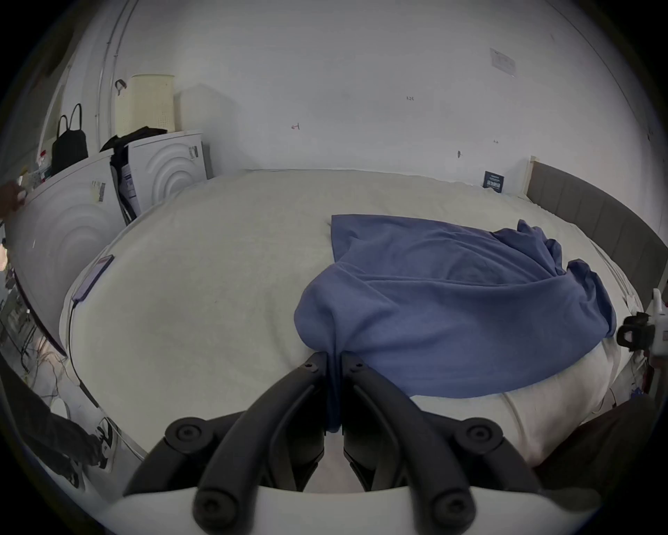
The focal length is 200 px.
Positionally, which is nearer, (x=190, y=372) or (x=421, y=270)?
(x=190, y=372)

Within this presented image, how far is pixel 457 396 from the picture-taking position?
0.399 feet

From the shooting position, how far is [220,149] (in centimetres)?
102.6

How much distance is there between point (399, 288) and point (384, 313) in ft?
0.141

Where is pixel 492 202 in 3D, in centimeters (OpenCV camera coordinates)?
(62.1, -25.8, 59.0)

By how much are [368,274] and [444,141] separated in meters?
1.174

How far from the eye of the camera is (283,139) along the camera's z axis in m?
0.989

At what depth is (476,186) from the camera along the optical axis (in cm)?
88.9

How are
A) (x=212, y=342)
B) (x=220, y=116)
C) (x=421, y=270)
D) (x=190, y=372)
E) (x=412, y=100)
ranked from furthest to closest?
(x=220, y=116), (x=412, y=100), (x=421, y=270), (x=212, y=342), (x=190, y=372)

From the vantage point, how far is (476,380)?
12.7 cm

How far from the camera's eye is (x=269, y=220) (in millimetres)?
383

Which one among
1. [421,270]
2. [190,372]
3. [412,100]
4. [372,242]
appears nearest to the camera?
[190,372]

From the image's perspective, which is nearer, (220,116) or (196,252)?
(196,252)

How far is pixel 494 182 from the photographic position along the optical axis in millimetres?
957

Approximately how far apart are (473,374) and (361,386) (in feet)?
0.444

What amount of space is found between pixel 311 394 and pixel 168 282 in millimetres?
293

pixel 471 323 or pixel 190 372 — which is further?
pixel 471 323

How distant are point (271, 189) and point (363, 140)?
0.703m

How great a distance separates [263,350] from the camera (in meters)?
0.165

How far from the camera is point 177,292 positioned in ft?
0.720

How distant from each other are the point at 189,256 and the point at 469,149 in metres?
1.424

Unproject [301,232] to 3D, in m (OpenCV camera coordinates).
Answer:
(-0.058, -0.062, 0.339)

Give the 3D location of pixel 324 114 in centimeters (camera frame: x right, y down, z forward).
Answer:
(-5.6, -86.0, 88.9)
